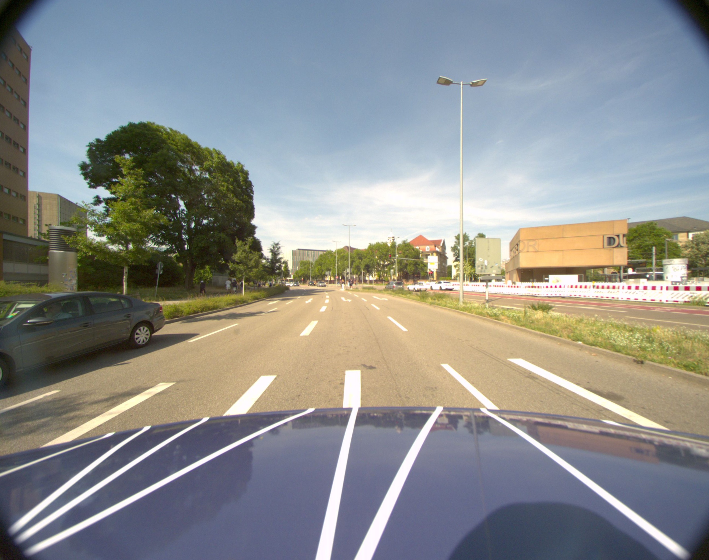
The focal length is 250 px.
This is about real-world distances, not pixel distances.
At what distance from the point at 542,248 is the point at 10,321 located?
1459 inches

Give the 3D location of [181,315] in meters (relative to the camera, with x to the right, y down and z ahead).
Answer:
(-7.96, 1.48, 11.37)

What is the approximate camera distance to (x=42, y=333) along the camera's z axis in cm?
412

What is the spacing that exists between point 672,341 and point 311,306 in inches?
611

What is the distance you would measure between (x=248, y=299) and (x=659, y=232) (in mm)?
118872

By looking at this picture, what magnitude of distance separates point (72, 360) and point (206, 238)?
24.3 meters

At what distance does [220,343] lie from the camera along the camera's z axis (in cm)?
712

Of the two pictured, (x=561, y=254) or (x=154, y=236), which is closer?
(x=154, y=236)

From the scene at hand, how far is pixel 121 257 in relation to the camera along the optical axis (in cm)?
917

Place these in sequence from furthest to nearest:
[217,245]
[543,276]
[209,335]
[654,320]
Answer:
[543,276], [217,245], [654,320], [209,335]

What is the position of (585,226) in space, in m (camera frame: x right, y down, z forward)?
(24.72, -6.08, 26.76)

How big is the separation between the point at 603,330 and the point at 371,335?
666cm

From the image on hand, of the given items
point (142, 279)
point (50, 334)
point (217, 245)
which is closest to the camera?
point (50, 334)

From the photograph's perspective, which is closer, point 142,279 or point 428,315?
point 428,315

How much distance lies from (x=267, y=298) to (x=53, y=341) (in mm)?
20770

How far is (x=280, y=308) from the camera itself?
53.4 ft

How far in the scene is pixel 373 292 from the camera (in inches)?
1190

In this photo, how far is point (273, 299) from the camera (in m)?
24.7

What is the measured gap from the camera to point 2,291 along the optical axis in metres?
10.2

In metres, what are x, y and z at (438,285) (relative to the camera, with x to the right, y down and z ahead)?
(12.20, 0.43, 36.61)

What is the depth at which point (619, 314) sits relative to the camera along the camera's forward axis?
1115cm

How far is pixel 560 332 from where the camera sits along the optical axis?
6.34m

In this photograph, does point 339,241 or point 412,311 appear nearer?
point 412,311
